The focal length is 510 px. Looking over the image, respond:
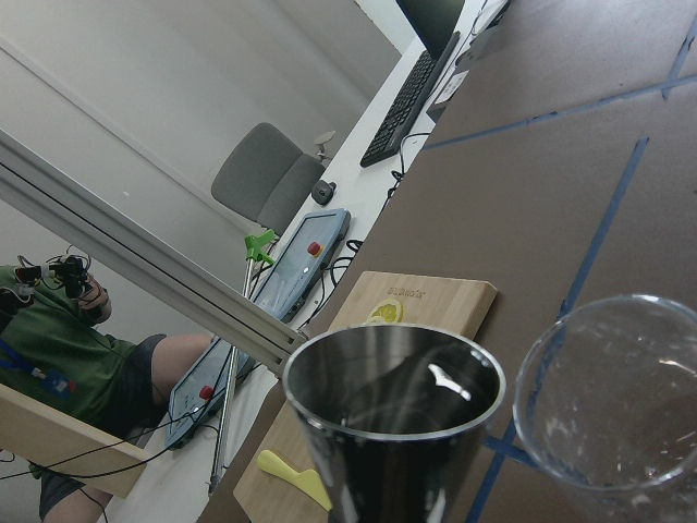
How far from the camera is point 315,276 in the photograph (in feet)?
3.506

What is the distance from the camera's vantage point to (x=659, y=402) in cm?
16.8

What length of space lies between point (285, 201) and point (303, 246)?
1.151 metres

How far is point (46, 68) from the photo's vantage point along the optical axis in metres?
2.233

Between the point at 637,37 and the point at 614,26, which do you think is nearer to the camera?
the point at 637,37

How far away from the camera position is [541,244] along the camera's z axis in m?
0.496

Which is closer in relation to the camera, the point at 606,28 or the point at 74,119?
the point at 606,28

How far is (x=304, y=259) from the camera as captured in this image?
1143 millimetres

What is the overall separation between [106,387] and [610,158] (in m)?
1.452

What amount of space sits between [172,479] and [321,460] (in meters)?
1.007

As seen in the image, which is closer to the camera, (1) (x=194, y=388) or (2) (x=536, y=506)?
(2) (x=536, y=506)

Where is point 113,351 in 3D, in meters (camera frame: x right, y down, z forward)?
(-0.726, 0.268, 1.562)

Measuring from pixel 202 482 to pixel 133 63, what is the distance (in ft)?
7.045

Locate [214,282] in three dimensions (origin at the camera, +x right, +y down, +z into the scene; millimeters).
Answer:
(-173, 24, 649)

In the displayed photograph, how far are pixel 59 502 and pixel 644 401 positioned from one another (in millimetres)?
1548

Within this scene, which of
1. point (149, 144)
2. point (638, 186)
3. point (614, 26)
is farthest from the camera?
point (149, 144)

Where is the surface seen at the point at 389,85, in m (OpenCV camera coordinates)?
(0.126, -0.559, 1.583)

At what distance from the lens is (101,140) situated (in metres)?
2.348

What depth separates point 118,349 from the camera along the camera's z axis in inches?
62.48

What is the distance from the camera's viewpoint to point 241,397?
1.020m

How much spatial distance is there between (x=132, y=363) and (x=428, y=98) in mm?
1124

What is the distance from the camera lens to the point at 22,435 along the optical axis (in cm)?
108.5

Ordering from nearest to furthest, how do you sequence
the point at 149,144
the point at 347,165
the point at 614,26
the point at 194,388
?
the point at 614,26 < the point at 194,388 < the point at 347,165 < the point at 149,144
